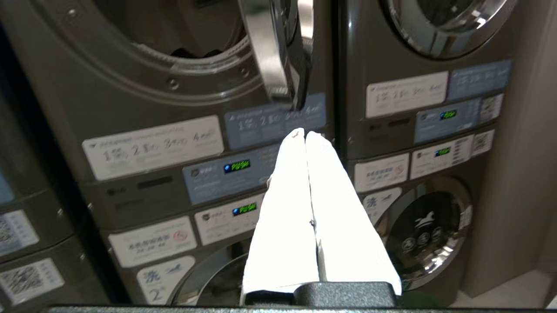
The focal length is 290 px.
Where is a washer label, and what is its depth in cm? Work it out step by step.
Location: (130, 152)
Opposite edges: (88, 161), (221, 135)
Apparent size = √((221 − 88)² + (161 − 135)²) = 136 px
Actual size ≈ 28.6 cm
Distance from the camera = focal length × actual size ÷ apparent size = 290 × 28.6 ÷ 136 = 61.0 cm
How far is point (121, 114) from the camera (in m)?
0.590
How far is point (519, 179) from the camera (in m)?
1.230
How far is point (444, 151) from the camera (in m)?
0.988
